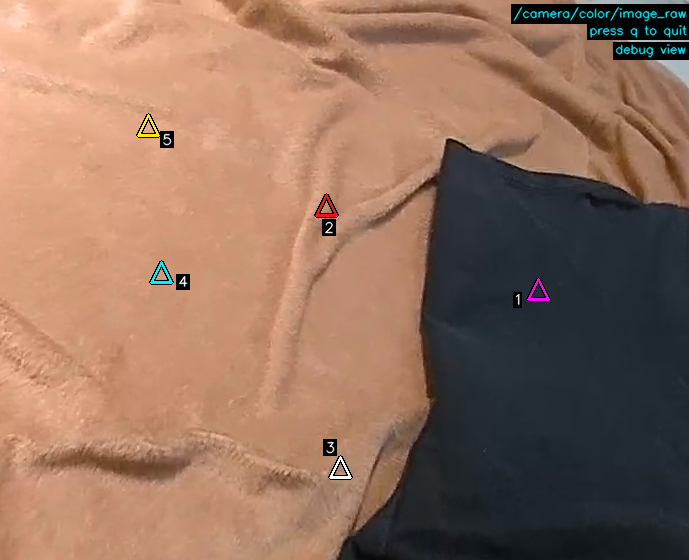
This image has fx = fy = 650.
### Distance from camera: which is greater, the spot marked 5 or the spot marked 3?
spot marked 5

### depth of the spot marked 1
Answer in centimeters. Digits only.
27.8

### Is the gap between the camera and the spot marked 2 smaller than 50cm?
Yep.

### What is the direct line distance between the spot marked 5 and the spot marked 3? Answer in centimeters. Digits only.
15.9

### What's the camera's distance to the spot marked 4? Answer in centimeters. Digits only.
20.9

